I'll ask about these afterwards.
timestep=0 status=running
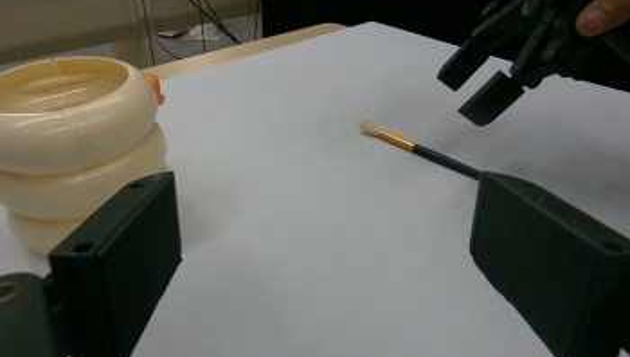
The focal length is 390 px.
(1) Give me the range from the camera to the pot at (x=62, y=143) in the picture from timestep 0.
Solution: 184 mm
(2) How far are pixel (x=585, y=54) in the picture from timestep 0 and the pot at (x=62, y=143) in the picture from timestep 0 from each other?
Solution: 312 mm
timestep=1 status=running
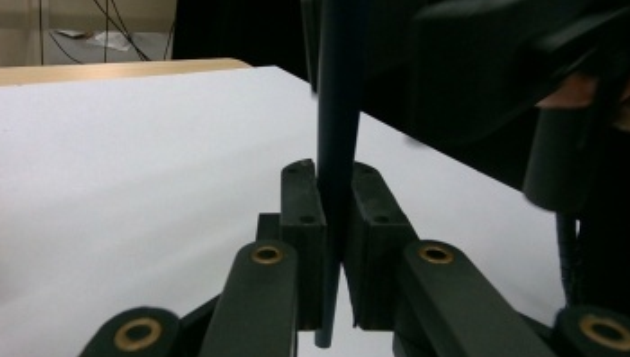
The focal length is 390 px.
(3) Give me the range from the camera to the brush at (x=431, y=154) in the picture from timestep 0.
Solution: 353 mm
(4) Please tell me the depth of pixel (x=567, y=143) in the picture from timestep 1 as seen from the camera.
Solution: 155 mm
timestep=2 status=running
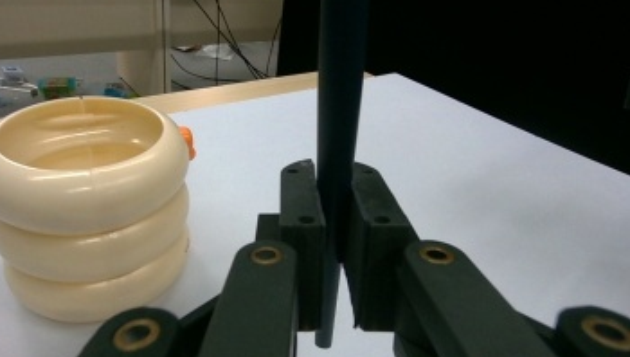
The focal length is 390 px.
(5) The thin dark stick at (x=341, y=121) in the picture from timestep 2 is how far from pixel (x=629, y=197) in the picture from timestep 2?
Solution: 507 mm
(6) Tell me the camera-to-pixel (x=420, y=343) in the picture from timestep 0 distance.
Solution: 212 mm
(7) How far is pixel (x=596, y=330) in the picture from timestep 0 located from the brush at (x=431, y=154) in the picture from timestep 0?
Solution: 292 mm
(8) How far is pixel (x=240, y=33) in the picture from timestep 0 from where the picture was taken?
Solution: 1874 mm
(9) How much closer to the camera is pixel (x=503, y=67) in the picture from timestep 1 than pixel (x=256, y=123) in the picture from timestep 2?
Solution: 380 mm
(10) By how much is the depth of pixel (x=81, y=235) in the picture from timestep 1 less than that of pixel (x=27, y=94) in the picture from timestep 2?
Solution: 1500 mm
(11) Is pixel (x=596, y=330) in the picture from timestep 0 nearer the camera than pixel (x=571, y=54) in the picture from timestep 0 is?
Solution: yes
